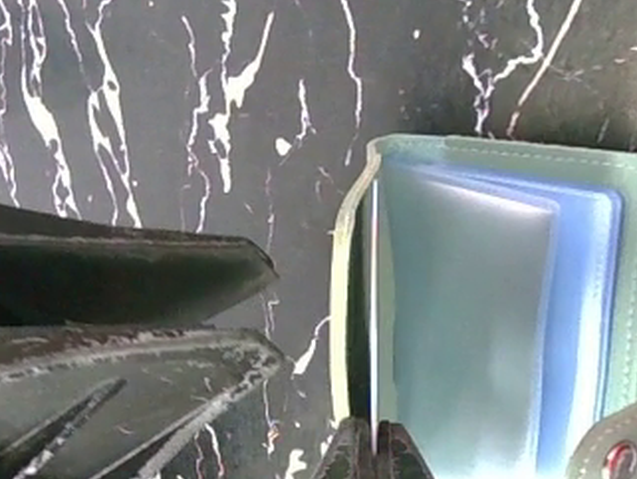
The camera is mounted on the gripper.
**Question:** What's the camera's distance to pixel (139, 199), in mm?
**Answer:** Pixel (139, 199) appears at a camera distance of 323 mm.

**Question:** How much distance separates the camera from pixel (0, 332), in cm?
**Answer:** The camera sees pixel (0, 332) at a depth of 16.6 cm.

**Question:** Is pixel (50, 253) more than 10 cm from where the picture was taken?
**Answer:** Yep.

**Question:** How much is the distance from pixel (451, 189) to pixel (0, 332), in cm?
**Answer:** Taking depth into account, pixel (451, 189) and pixel (0, 332) are 11.2 cm apart.

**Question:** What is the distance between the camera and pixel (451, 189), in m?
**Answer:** The distance from the camera to pixel (451, 189) is 0.203 m.

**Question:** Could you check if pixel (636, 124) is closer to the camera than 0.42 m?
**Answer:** Yep.

